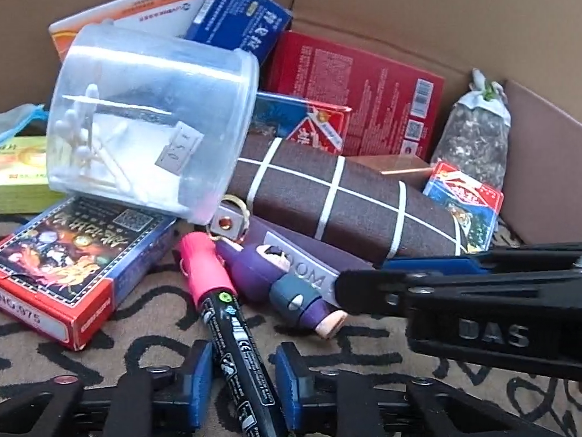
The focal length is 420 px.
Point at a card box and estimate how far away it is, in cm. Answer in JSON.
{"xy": [69, 276], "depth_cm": 16.3}
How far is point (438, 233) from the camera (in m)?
0.218
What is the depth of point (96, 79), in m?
0.158
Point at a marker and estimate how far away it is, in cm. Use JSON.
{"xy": [235, 350], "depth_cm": 14.6}
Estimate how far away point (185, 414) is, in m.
0.097
